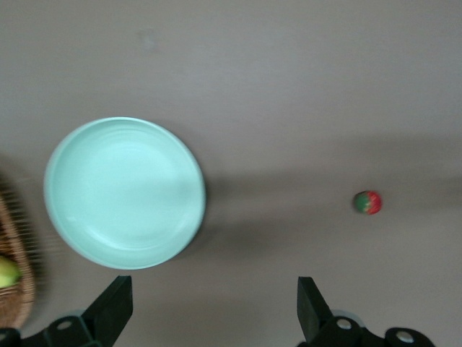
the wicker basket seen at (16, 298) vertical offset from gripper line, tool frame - Down by 12.2 cm.
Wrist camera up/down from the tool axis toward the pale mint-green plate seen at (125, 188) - Up.
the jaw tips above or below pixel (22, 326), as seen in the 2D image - Above.
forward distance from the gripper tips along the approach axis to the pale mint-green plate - 21.1 cm.
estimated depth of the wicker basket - 38.0 cm.
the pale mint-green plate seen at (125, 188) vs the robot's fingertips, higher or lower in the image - Higher.
